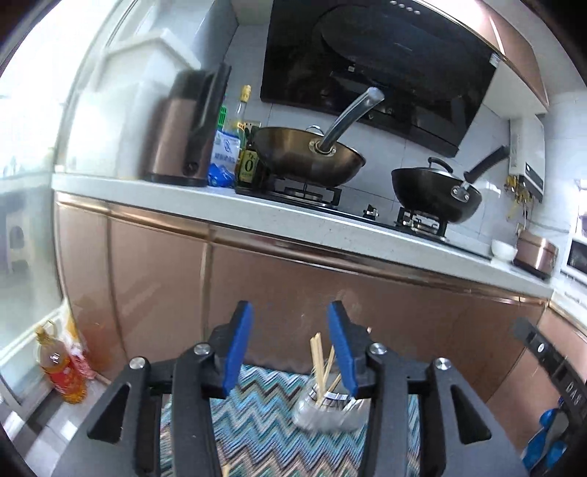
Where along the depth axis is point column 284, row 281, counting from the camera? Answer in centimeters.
approx. 39 centimeters

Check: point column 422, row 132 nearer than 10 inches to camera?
no

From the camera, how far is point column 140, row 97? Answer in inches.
approx. 12 inches

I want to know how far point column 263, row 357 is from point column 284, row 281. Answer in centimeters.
approx. 19 centimeters

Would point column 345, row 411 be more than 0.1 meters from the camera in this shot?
yes

